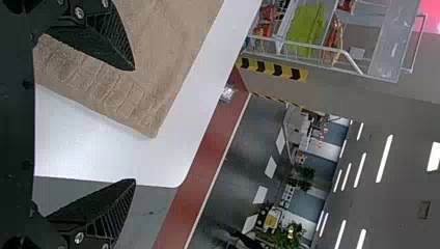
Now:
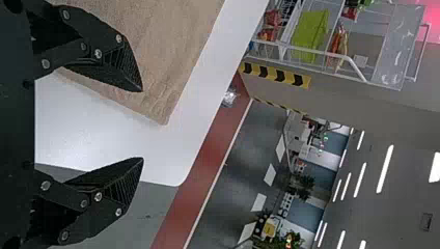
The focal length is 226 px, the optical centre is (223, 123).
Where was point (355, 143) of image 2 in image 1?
[355, 133]
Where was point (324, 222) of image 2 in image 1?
[325, 212]
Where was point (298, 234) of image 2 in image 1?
[300, 225]
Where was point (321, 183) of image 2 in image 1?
[321, 174]
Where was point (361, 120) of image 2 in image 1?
[360, 113]
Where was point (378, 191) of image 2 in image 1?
[377, 181]
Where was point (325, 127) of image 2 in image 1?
[324, 118]
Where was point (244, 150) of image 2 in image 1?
[244, 145]
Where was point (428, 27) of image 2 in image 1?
[424, 17]
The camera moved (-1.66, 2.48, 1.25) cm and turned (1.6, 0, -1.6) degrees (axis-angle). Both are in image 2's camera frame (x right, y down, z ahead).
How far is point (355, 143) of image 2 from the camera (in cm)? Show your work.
Match in image 1: (355, 133)
Lens distortion: small
Without the rotation = (355, 133) rotated by (-1.6, 0, 1.6) degrees = (355, 143)
Parallax in x = 355 − 355 = 0 px, too small to triangulate
Estimated depth ≈ 1070.7 cm
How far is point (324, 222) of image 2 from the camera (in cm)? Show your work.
Match in image 1: (325, 212)
Lens distortion: small
Without the rotation = (325, 212) rotated by (-1.6, 0, 1.6) degrees = (324, 222)
Parallax in x = 324 − 324 = 0 px, too small to triangulate
Estimated depth ≈ 1149.0 cm
